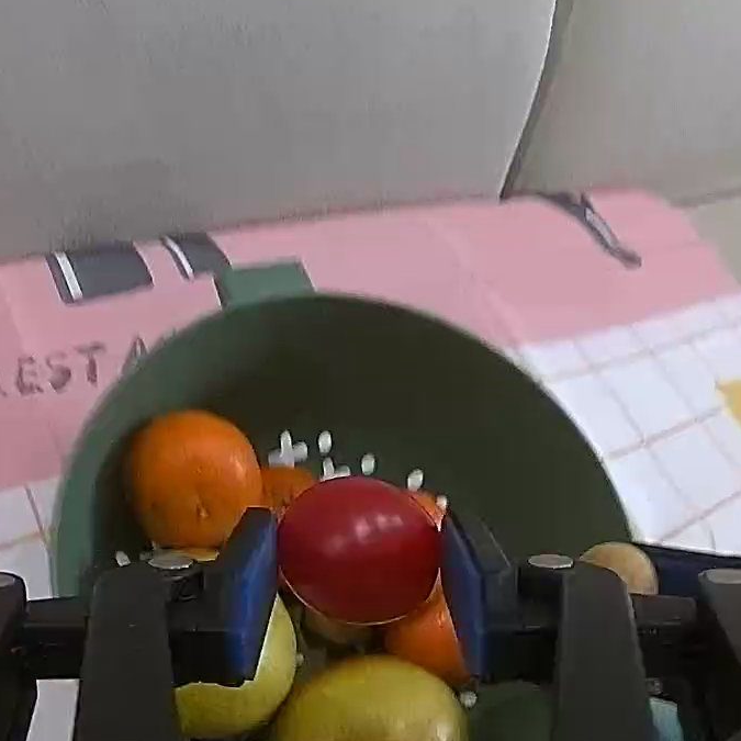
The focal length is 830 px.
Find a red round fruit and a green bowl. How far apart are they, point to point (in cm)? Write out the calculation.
Red round fruit: at (355, 540), depth ≈ 12.7 cm
Green bowl: at (410, 391), depth ≈ 30.4 cm
Gap in the image plane ≈ 1.9 cm
Depth gap = 30.4 - 12.7 = 17.7 cm
Straight-line distance = sqrt(gap in the image plane^2 + depth gap^2) = sqrt(1.9^2 + 17.7^2) = 17.8 cm
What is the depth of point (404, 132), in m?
0.436
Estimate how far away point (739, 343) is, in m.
0.474
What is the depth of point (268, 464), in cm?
31.1
